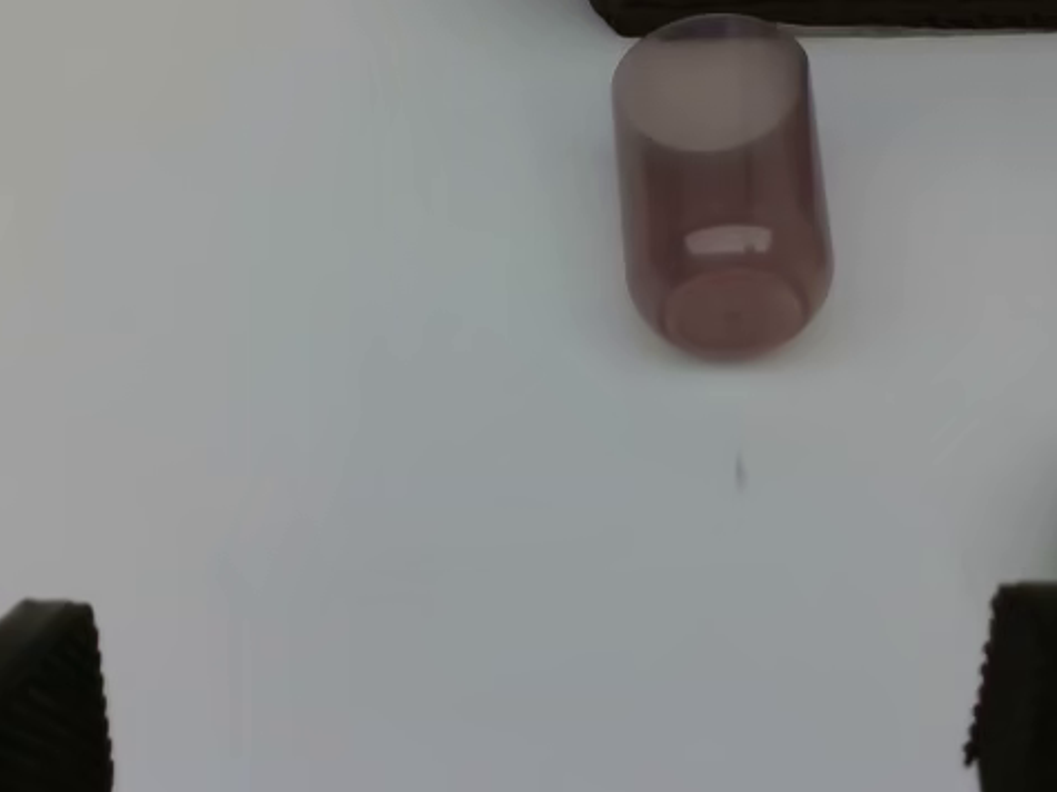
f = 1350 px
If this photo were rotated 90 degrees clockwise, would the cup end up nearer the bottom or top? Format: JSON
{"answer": "bottom"}
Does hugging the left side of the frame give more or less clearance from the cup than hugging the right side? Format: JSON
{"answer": "more"}
